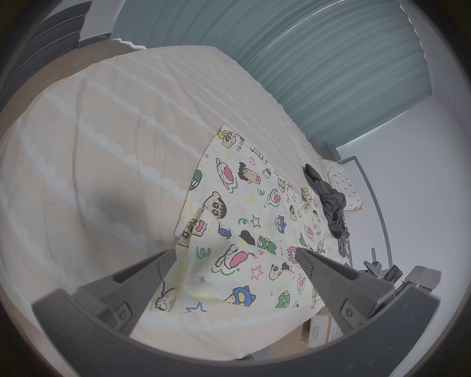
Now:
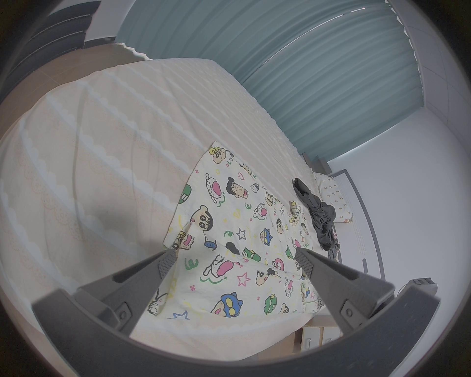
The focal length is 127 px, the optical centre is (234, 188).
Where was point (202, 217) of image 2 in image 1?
[214, 204]
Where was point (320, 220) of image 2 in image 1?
[331, 207]
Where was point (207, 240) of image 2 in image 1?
[220, 227]
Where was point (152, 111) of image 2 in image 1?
[156, 96]
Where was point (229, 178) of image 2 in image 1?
[241, 163]
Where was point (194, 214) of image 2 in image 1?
[206, 201]
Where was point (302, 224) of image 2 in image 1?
[314, 211]
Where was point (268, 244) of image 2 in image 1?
[282, 231]
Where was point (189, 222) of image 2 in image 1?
[200, 209]
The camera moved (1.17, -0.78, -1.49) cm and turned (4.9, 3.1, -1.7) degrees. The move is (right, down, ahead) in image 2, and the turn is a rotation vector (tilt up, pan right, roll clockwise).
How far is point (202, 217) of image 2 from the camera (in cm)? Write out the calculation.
In image 1: (214, 204)
Lens distortion: small
Corrected for the turn = (214, 204) rotated by (-4.9, -3.1, 1.7) degrees = (206, 215)
Parallax in x = 206 - 202 = 4 px, too small to triangulate
Depth ~ 19.9 cm
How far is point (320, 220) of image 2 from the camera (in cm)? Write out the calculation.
In image 1: (331, 207)
Lens distortion: too large to triangulate
Depth ~ 64.1 cm
